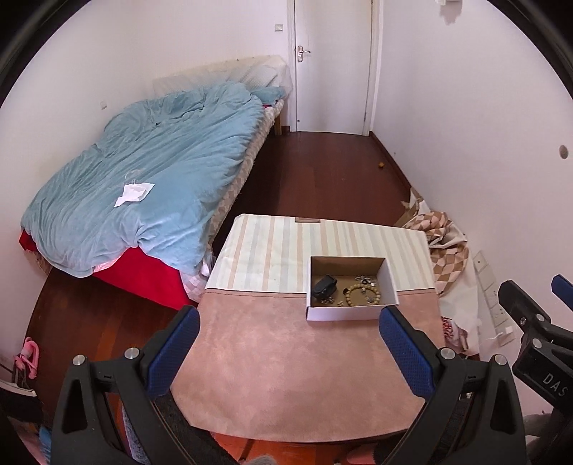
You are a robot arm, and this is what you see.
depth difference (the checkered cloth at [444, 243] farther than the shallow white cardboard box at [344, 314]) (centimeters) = 43.2
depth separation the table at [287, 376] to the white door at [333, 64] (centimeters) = 134.4
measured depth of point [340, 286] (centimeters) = 49.6
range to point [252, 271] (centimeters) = 53.2
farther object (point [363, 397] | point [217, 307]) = point [217, 307]
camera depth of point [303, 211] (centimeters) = 137.2
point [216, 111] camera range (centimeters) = 116.5
